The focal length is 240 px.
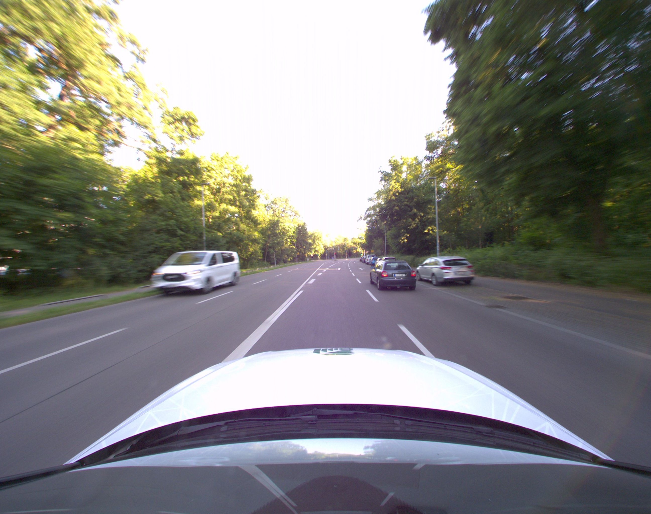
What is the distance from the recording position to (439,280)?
11.9 meters

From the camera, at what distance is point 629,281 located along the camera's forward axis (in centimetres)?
800

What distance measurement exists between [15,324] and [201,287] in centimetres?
479

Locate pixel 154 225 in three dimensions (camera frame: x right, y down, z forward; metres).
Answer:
(-11.12, -1.86, 15.41)

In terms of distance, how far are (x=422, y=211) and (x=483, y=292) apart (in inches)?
765

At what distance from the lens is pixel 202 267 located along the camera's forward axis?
36.1 feet

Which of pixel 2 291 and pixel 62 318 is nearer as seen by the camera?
pixel 62 318

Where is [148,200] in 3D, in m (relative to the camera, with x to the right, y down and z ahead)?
(-13.06, -3.89, 17.50)

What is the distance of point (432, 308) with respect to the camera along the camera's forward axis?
701cm

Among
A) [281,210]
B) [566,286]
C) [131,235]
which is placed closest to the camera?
[566,286]

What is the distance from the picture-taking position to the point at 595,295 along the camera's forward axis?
7.79 metres

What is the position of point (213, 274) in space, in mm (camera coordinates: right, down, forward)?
(-5359, 861, 11167)

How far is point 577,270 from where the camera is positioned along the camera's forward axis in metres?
9.82

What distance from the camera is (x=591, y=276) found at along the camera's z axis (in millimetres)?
9407

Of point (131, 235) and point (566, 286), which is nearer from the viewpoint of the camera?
point (566, 286)

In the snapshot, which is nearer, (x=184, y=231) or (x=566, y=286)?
(x=566, y=286)

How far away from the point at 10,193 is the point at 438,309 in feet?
50.6

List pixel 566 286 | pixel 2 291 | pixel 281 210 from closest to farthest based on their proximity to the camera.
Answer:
pixel 566 286
pixel 2 291
pixel 281 210

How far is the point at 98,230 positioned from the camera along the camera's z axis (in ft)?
40.5

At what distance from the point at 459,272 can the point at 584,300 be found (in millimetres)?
4481

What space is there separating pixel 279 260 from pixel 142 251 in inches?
1624

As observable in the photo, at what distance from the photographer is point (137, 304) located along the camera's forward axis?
820cm

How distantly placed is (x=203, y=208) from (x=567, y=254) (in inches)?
1205
